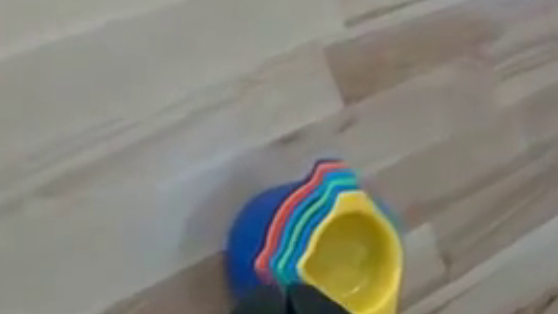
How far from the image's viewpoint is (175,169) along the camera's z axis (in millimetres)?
362

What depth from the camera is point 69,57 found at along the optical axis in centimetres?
34.0

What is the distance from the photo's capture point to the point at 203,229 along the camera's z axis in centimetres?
36.7

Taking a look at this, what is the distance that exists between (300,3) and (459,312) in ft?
0.74

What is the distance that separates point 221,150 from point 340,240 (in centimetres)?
8.8

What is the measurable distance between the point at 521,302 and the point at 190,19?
297 mm

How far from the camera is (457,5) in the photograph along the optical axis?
1.536ft

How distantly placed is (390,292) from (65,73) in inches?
7.73

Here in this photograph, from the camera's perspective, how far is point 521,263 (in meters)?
0.48

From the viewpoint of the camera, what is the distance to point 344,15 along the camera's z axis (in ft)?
1.39

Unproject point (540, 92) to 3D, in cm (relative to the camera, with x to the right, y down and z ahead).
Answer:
(18.5, -4.5, 49.9)

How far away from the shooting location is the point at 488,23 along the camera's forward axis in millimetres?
481

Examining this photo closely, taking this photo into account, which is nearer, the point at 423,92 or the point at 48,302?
the point at 48,302

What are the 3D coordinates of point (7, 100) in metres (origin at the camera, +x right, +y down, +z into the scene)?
(-0.134, -0.028, 0.323)

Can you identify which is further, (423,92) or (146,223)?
(423,92)

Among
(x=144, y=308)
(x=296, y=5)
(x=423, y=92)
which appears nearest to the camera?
(x=144, y=308)

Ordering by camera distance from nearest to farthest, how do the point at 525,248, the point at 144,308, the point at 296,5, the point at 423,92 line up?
the point at 144,308
the point at 296,5
the point at 423,92
the point at 525,248

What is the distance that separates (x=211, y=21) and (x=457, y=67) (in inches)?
7.00

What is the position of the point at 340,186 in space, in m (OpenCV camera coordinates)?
(0.029, 0.015, 0.331)

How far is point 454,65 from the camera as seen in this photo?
46.3 centimetres

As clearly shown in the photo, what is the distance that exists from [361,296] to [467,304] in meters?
0.15

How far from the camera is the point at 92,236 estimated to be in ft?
1.11

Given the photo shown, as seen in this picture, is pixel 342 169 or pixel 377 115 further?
pixel 377 115
